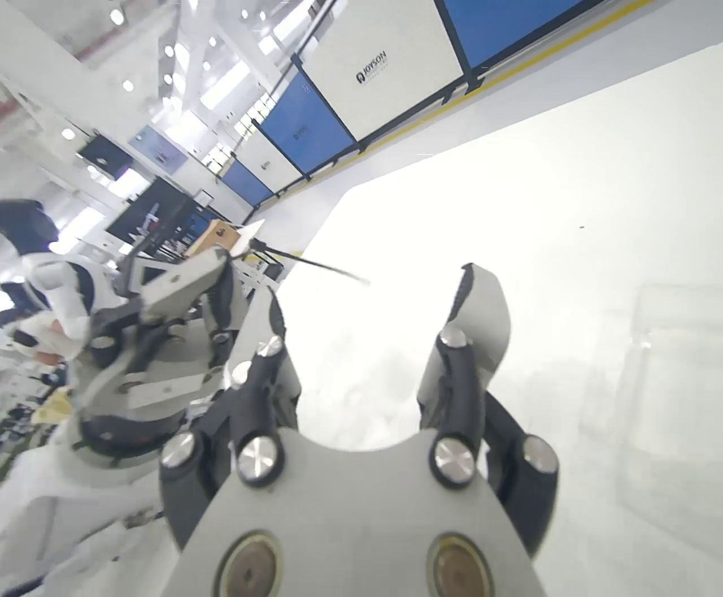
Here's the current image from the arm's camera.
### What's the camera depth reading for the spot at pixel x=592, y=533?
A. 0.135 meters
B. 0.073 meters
A.

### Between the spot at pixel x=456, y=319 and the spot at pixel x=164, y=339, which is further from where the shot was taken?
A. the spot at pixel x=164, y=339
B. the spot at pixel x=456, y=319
A.

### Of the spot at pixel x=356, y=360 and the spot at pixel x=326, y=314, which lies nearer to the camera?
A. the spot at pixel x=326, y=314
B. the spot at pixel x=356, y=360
B.

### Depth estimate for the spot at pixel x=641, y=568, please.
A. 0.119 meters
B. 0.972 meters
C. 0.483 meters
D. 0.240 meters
A.

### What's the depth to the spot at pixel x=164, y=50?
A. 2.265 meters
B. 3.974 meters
B.

